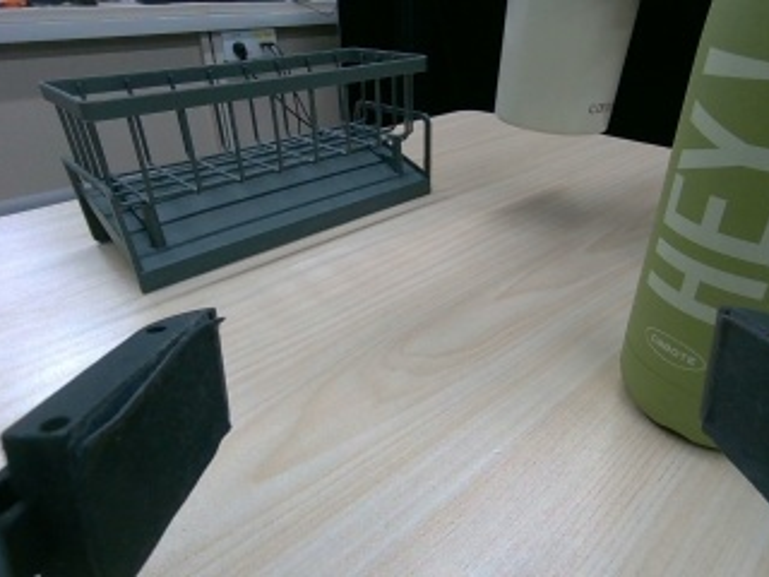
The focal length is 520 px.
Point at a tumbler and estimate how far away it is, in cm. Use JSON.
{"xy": [563, 61], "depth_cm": 30.3}
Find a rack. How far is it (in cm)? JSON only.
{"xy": [239, 181], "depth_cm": 36.3}
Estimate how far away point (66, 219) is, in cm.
39.0
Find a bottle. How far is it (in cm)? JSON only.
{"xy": [765, 205], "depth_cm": 14.5}
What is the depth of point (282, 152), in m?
0.370
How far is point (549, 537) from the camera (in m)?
0.161
